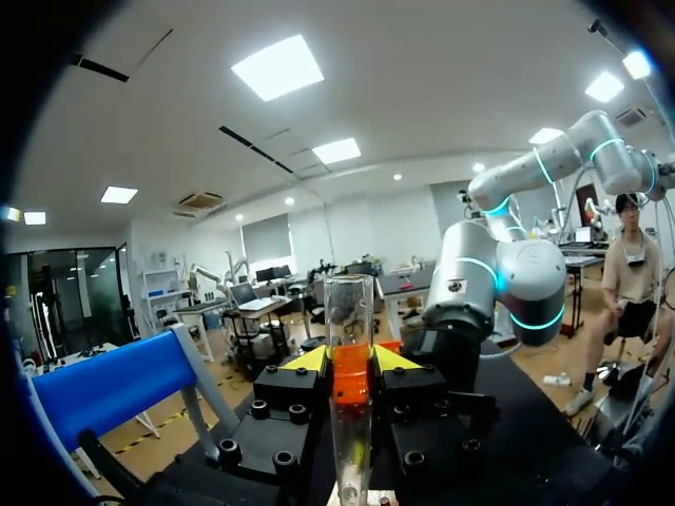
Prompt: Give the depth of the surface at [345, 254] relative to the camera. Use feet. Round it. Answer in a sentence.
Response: It's 18 ft away.

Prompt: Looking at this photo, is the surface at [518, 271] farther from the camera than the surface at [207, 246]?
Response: No

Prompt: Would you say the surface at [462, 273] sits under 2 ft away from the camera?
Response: Yes

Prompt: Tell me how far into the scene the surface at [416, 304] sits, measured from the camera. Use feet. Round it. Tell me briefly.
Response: Maybe 12 ft.

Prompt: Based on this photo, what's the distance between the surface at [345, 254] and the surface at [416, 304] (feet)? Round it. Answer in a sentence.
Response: My estimate is 7 ft.

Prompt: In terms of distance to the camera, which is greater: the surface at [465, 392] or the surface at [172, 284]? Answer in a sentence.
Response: The surface at [172, 284] sits farther back.

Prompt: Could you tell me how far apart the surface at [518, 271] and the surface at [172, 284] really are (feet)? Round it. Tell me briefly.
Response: Roughly 17 ft.

